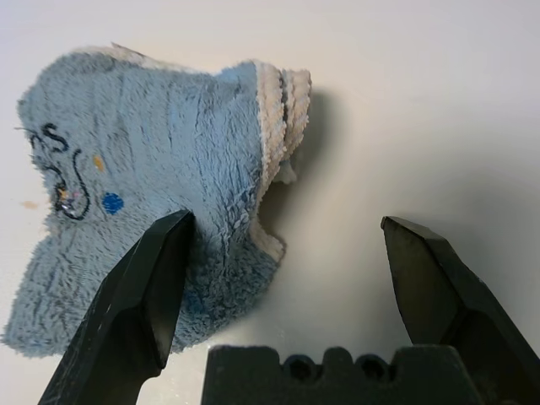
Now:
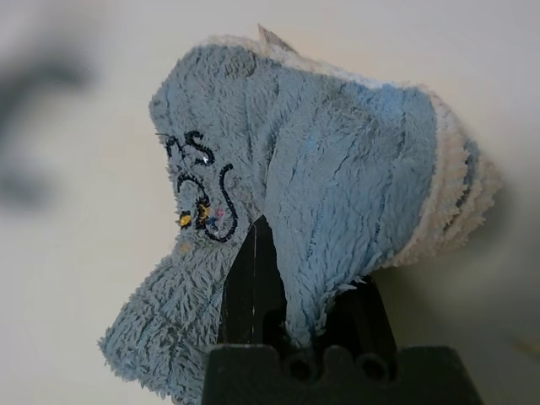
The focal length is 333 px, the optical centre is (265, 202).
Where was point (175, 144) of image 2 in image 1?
moved
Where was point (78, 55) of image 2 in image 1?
out of view
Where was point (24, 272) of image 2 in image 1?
out of view
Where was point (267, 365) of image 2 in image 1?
on the gripper
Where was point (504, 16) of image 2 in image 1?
[37, 38]
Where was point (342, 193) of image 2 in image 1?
moved
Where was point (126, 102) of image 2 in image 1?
out of view
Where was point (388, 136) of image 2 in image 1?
moved
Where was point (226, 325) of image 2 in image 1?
on the gripper
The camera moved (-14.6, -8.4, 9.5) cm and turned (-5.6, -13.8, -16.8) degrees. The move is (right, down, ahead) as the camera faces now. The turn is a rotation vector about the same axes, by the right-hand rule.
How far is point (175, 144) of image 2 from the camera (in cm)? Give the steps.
In image 1: it moved, so can't triangulate
Depth ≈ 12.8 cm
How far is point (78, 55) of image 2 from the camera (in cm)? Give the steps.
In image 1: out of view, so can't triangulate
Depth ≈ 22.3 cm
